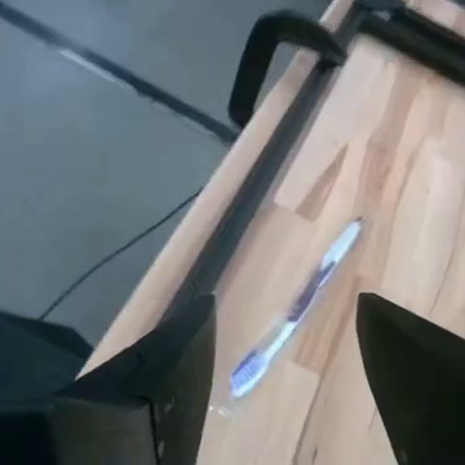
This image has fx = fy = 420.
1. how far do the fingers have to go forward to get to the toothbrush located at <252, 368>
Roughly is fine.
~13cm
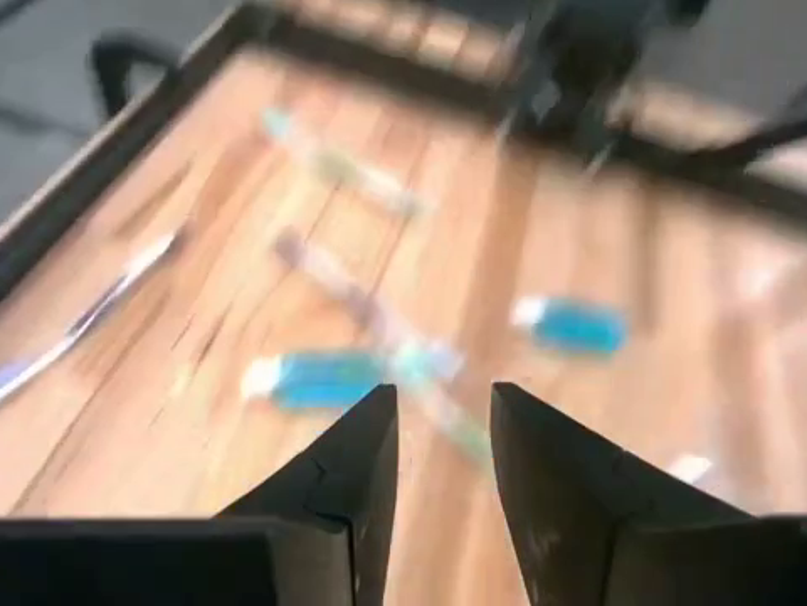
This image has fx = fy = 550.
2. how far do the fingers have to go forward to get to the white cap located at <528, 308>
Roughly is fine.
~34cm
